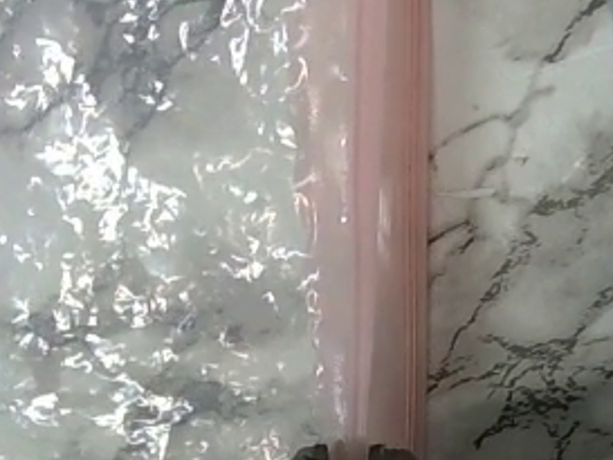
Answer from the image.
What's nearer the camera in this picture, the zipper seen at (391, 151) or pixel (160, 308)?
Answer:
The nearer one is the zipper seen at (391, 151).
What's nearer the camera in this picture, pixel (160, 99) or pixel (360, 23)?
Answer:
The nearer one is pixel (360, 23).
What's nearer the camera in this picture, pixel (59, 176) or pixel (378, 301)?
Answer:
The nearer one is pixel (378, 301).
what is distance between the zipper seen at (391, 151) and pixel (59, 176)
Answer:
Around 8.8 centimeters, point to point.
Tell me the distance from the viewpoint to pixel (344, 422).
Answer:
Around 16.0 centimeters.
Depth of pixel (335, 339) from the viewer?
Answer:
Looks like 16.0 centimeters.
